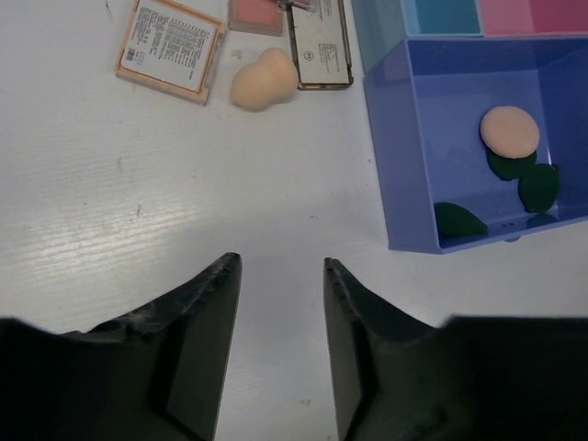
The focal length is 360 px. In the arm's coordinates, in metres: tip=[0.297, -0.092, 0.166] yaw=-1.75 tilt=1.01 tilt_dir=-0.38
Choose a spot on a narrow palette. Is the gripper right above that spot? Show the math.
Narrow palette: at (319, 41)
Spot straight below the gripper: (231, 261)
Error right in the image ≈ 0.069 m
Error up in the image ≈ 0.191 m
Image right, in the arm's axes = (cos(yaw), sin(yaw)) = (cos(-1.75), sin(-1.75)) = (-0.178, -0.984)
Image up, in the arm's axes = (-sin(yaw), cos(yaw)) = (0.984, -0.178)
Move = error right × image right + error up × image up = 0.069 × (-0.178, -0.984) + 0.191 × (0.984, -0.178) = (0.176, -0.102) m
New position = tip + move = (0.297, -0.092) + (0.176, -0.102) = (0.473, -0.194) m
Distance to move = √(0.176² + (-0.102)²) = 0.203 m
Lined up (within 0.02 m)? 0.203 ≥ 0.02, so no
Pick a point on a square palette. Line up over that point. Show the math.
Square palette: at (170, 49)
Spot straight below the gripper: (231, 261)
Error right in the image ≈ -0.053 m
Error up in the image ≈ 0.163 m
Image right, in the arm's axes = (cos(yaw), sin(yaw)) = (cos(-1.75), sin(-1.75)) = (-0.178, -0.984)
Image up, in the arm's axes = (-sin(yaw), cos(yaw)) = (0.984, -0.178)
Move = error right × image right + error up × image up = -0.053 × (-0.178, -0.984) + 0.163 × (0.984, -0.178) = (0.170, 0.023) m
New position = tip + move = (0.297, -0.092) + (0.170, 0.023) = (0.467, -0.069) m
Distance to move = √(0.170² + 0.023²) = 0.172 m
Lined up to begin with (within 0.02 m)? 0.172 ≥ 0.02, so no
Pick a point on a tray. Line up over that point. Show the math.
Tray: at (400, 156)
Spot straight below the gripper: (231, 261)
Error right in the image ≈ 0.132 m
Error up in the image ≈ 0.087 m
Image right, in the arm's axes = (cos(yaw), sin(yaw)) = (cos(-1.75), sin(-1.75)) = (-0.178, -0.984)
Image up, in the arm's axes = (-sin(yaw), cos(yaw)) = (0.984, -0.178)
Move = error right × image right + error up × image up = 0.132 × (-0.178, -0.984) + 0.087 × (0.984, -0.178) = (0.062, -0.145) m
New position = tip + move = (0.297, -0.092) + (0.062, -0.145) = (0.359, -0.237) m
Distance to move = √(0.062² + (-0.145)²) = 0.158 m
Lined up to begin with (within 0.02 m)? 0.158 ≥ 0.02, so no
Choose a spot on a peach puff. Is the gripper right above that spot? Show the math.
Peach puff: at (510, 130)
Spot straight below the gripper: (231, 261)
Error right in the image ≈ 0.271 m
Error up in the image ≈ 0.130 m
Image right, in the arm's axes = (cos(yaw), sin(yaw)) = (cos(-1.75), sin(-1.75)) = (-0.178, -0.984)
Image up, in the arm's axes = (-sin(yaw), cos(yaw)) = (0.984, -0.178)
Move = error right × image right + error up × image up = 0.271 × (-0.178, -0.984) + 0.130 × (0.984, -0.178) = (0.080, -0.290) m
New position = tip + move = (0.297, -0.092) + (0.080, -0.290) = (0.377, -0.382) m
Distance to move = √(0.080² + (-0.290)²) = 0.301 m
Lined up (within 0.02 m)? 0.301 ≥ 0.02, so no
